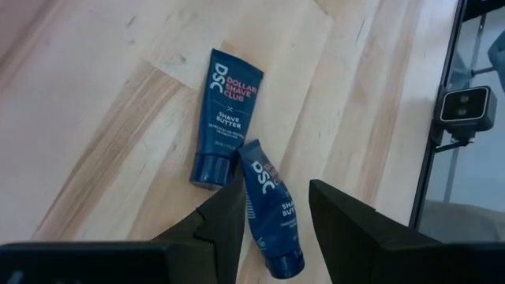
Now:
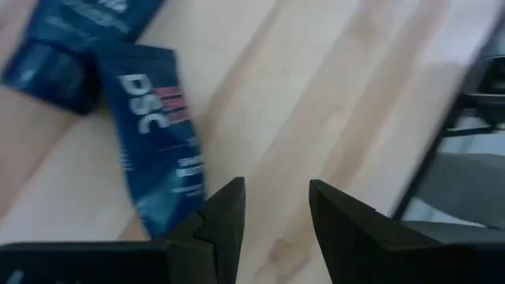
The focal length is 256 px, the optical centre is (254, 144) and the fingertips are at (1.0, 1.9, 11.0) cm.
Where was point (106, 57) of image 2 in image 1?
[242, 155]
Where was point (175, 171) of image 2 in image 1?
[281, 213]
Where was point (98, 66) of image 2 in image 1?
[241, 162]
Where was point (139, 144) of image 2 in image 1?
[260, 201]
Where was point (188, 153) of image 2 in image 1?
[286, 200]
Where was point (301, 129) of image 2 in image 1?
[336, 170]
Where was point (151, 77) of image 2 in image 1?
[260, 161]
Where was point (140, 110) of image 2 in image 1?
[262, 180]
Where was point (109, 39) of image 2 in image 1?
[238, 145]
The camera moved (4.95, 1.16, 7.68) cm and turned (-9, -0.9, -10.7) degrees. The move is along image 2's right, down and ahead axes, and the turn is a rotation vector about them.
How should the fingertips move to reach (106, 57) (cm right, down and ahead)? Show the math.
Match in image 1: (242, 155)
Lens distortion: small
Without the rotation = (242, 155) rotated by (9, 0.9, 10.7) degrees = (248, 113)
Parallax in x = 248 − 106 = 142 px
Pixels from centre = 248 − 254 = -6 px
Depth = (focal length × move right − pixels from centre × move ahead) / parallax = (256 × 4.95 − (-6) × 7.68) / 142 = (1267.2 − (-46.08)) / 142 = 1313.28 / 142 = 9.2 cm
Right of the camera = (x − centre x) × depth / focal length = (106 − 254) × 9.2 / 256 = -5.3 cm
Down from the camera = (y − centre y) × depth / focal length = (57 − 144) × 9.2 / 256 = -3.1 cm
From the fingertips = (right, down, depth) − fingertips = (-5.3, -3.1, 9.2) − (1.0, 1.9, 11.0) = (-6.3, -5.0, -1.8) cm
If I closed now, would that point be between the fingertips? no
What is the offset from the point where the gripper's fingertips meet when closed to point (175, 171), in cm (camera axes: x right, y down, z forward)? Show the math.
Match in image 1: (281, 213)
Lens distortion: small
Without the rotation = (281, 213) rotated by (9, 0.9, 10.7) degrees = (275, 176)
Parallax in x = 275 − 175 = 100 px
Pixels from centre = 275 − 254 = 21 px
Depth = (focal length × move right − pixels from centre × move ahead) / parallax = (256 × 4.95 − 21 × 7.68) / 100 = (1267.2 − 161.28) / 100 = 1105.92 / 100 = 11.1 cm
Right of the camera = (x − centre x) × depth / focal length = (175 − 254) × 11.1 / 256 = -3.4 cm
Down from the camera = (y − centre y) × depth / focal length = (171 − 144) × 11.1 / 256 = 1.2 cm
From the fingertips = (right, down, depth) − fingertips = (-3.4, 1.2, 11.1) − (1.0, 1.9, 11.0) = (-4.4, -0.7, 0.1) cm
If I closed now, would that point be between the fingertips? maybe
